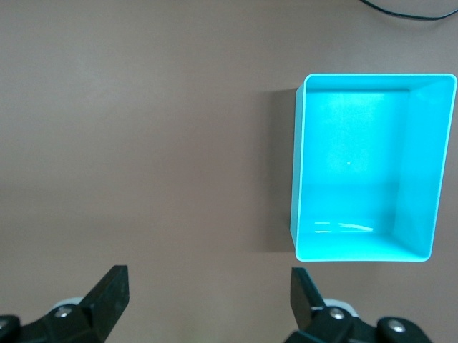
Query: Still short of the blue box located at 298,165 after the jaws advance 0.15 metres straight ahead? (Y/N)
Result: Y.
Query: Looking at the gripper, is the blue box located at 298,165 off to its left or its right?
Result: It's right for the blue box located at 298,165.
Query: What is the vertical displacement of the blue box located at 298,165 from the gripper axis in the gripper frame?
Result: Just 0.03 metres up.
